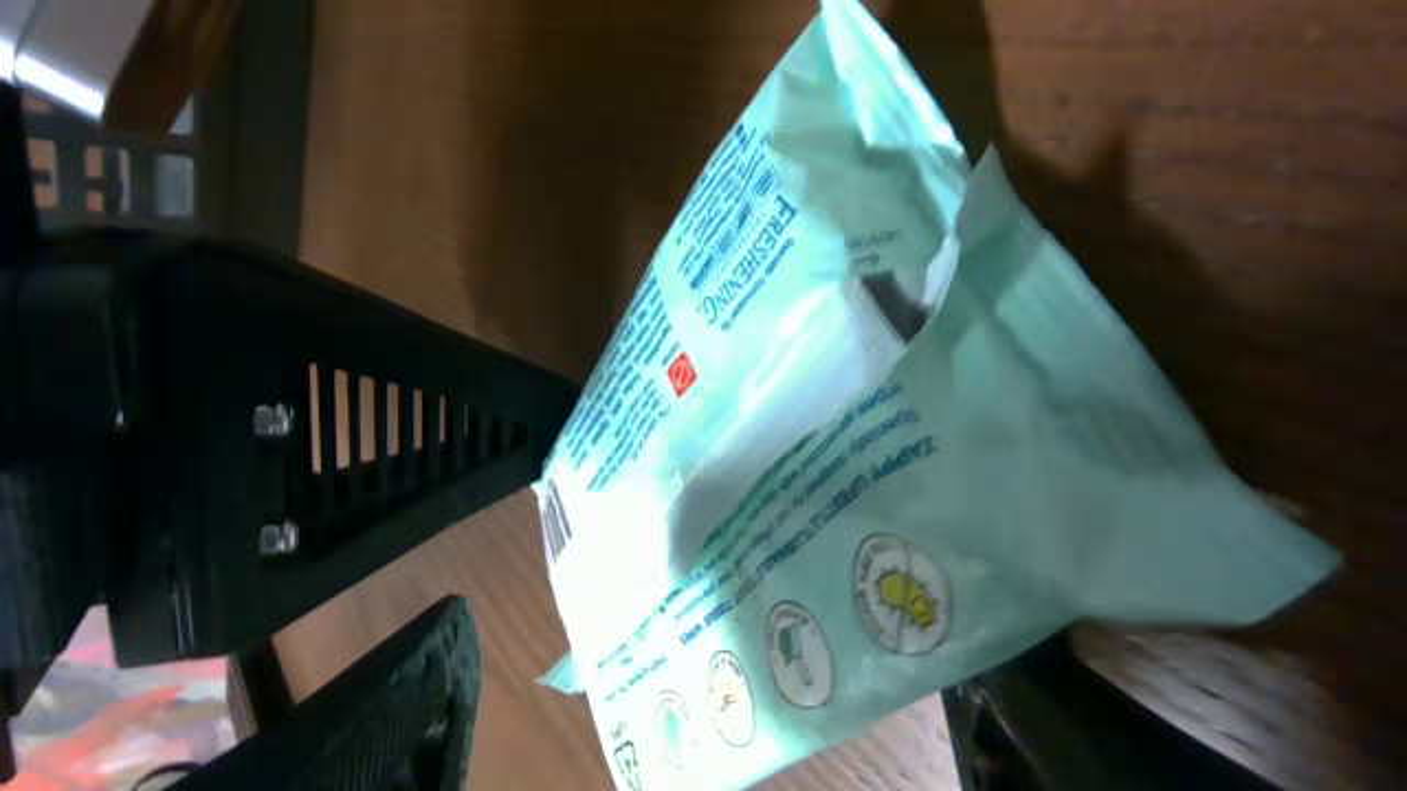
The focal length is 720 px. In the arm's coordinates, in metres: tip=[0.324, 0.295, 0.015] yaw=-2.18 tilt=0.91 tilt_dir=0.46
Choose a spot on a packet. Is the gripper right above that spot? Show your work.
Packet: pixel (887, 471)
Going straight down, the gripper lands at: (717, 646)
Gap right in the image ≈ 0.026 m
Gap up in the image ≈ 0.027 m
Image right, in the arm's axes = (cos(yaw), sin(yaw)) = (cos(-2.18), sin(-2.18)) = (-0.572, -0.820)
Image up, in the arm's axes = (-sin(yaw), cos(yaw)) = (0.820, -0.572)
Move = gap right × image right + gap up × image up = 0.026 × (-0.572, -0.820) + 0.027 × (0.820, -0.572) = (0.007, -0.037) m
Goal = tip + move = (0.324, 0.295) + (0.007, -0.037) = (0.331, 0.258) m
Distance to move = √(0.007² + (-0.037)²) = 0.038 m
Lined up (within 0.02 m)? 0.038 ≥ 0.02, so no
